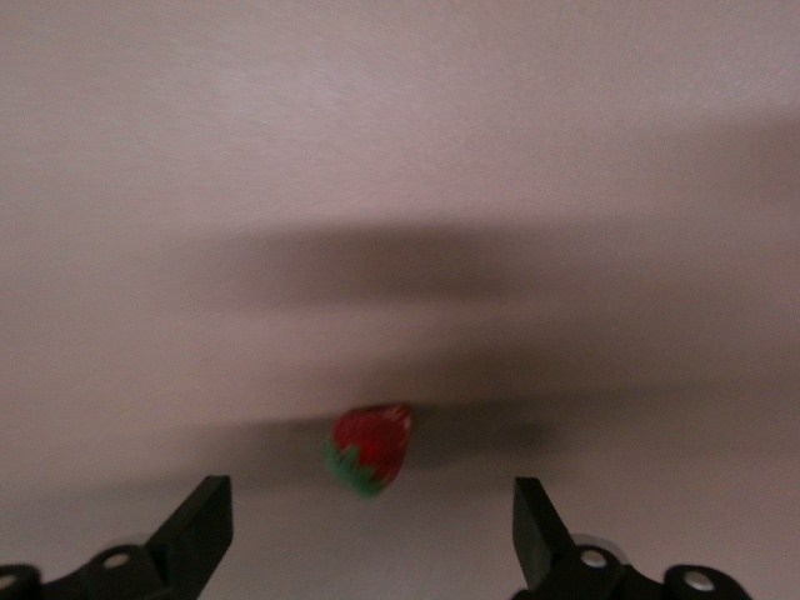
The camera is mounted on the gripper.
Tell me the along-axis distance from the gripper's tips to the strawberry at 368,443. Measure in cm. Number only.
0.7
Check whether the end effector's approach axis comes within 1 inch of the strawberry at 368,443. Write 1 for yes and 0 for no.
1
